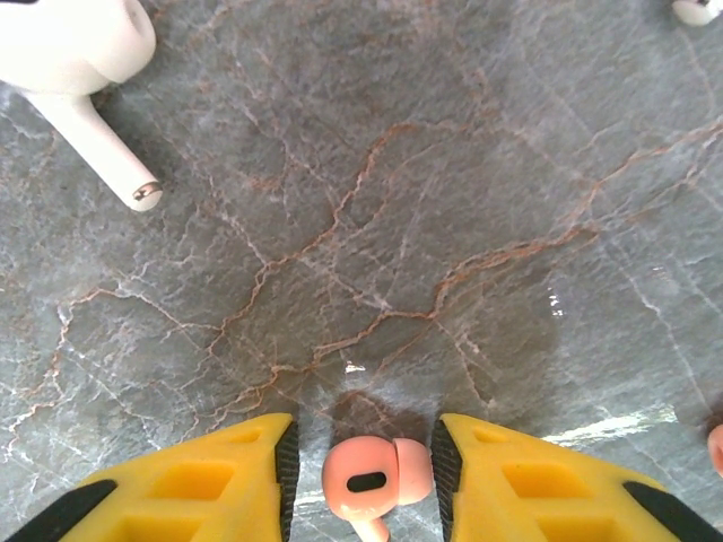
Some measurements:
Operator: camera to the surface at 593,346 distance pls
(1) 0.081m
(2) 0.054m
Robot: 1
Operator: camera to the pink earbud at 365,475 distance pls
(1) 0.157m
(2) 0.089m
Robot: 2
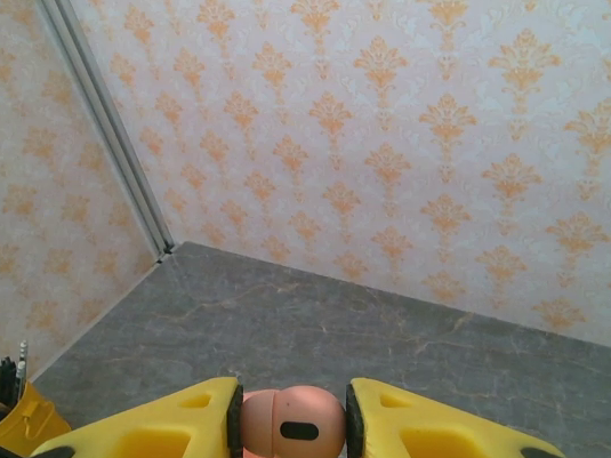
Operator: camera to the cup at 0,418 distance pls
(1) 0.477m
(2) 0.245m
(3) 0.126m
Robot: 1
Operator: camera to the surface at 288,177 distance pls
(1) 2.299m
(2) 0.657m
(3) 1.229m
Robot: 2
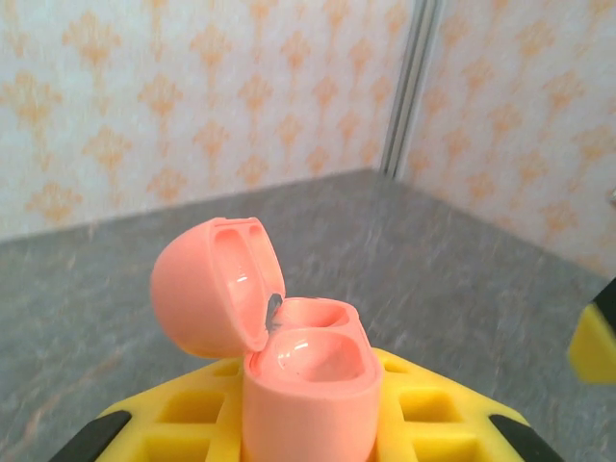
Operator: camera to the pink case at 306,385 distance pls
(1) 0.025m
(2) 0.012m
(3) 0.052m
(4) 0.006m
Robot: 3
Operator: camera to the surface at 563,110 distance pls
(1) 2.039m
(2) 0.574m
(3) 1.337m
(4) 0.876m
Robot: 2
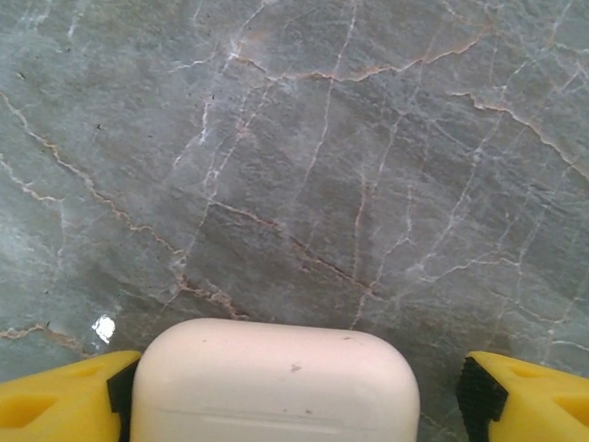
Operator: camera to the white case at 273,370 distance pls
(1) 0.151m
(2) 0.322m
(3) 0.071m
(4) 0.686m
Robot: 3
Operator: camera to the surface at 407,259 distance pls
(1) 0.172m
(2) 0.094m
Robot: 2
